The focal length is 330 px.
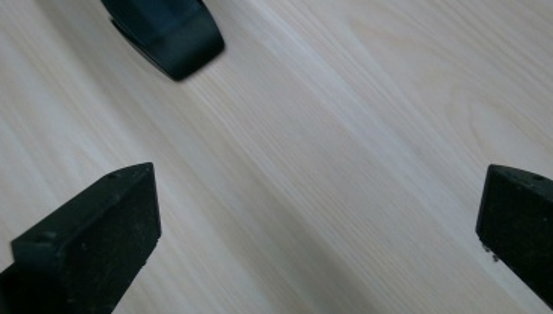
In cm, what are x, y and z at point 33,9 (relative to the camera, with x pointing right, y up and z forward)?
(-15.7, 9.5, 21.4)

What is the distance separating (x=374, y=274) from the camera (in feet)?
0.551

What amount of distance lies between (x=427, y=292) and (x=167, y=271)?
0.441ft

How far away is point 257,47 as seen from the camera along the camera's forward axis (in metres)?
0.203

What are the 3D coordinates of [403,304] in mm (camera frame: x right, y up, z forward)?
(65, -75, 164)

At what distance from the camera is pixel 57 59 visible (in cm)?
20.4

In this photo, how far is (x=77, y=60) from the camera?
20.4 cm

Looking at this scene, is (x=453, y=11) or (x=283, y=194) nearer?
(x=283, y=194)

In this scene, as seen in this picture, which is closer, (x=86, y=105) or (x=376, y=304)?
(x=376, y=304)

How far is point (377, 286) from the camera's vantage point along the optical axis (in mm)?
167

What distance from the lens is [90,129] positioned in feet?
0.630

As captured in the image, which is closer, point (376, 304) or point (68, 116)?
point (376, 304)

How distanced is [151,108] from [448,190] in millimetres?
177

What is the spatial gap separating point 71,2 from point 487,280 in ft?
0.978

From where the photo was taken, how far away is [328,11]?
209 mm

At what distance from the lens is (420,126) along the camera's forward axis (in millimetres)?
188

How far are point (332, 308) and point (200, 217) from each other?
8.3cm

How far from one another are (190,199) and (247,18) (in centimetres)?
11.9

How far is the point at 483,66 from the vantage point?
19.7 centimetres

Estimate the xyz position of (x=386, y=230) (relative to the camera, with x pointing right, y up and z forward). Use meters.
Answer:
(0.059, -0.039, 0.173)
